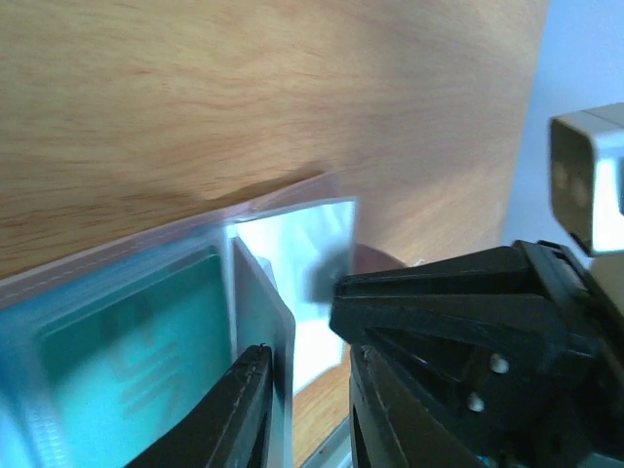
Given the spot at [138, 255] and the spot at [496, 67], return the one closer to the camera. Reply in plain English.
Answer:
I'd say the spot at [138, 255].
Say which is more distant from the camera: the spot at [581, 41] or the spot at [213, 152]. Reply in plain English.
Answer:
It's the spot at [581, 41].
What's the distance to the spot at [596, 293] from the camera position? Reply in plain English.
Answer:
I'd say 14.3 cm.
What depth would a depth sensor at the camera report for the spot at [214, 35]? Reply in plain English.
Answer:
Close to 11.5 cm.
